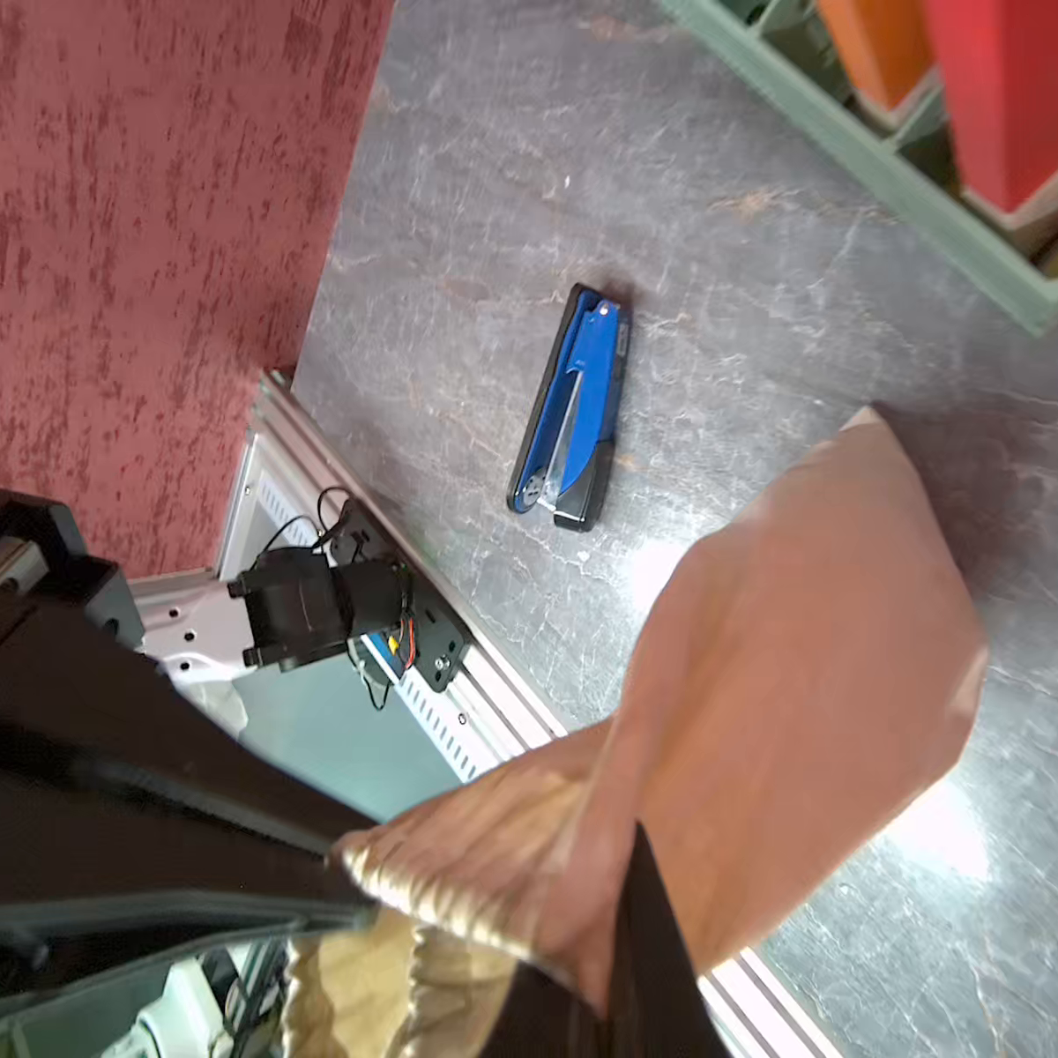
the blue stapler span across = 5.5 centimetres
